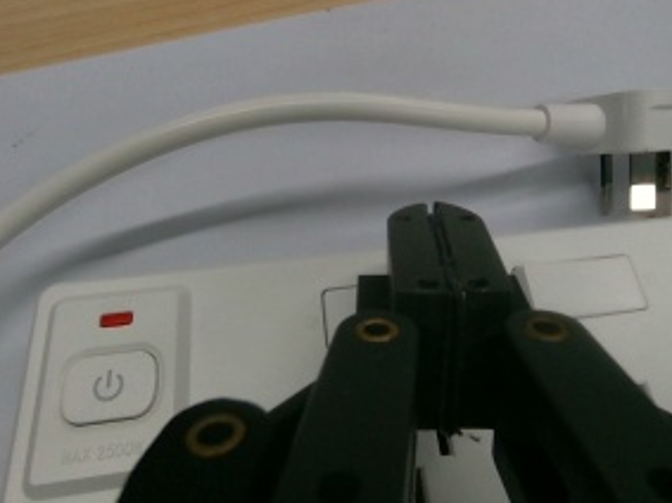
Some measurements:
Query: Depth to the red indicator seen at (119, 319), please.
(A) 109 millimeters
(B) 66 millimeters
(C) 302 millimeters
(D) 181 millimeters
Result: A
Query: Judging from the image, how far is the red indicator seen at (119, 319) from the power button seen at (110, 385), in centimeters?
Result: 1.4 centimeters.
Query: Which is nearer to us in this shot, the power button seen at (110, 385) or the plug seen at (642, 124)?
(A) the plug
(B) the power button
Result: B
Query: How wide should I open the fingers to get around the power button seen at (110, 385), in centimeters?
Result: 1.3 centimeters.
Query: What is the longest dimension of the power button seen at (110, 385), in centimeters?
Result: 1.8 centimeters.
